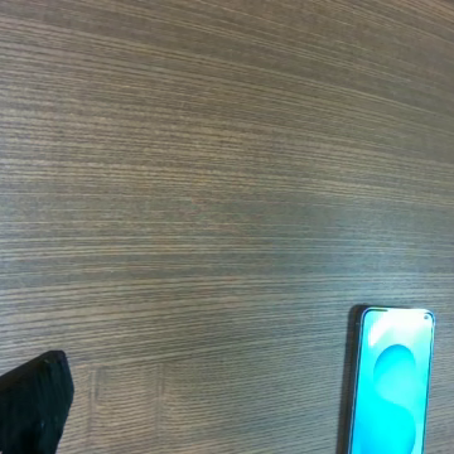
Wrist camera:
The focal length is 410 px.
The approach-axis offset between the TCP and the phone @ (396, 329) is 17.1 cm.
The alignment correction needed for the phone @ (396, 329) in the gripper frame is 9.3 cm to the right and 13.1 cm down.
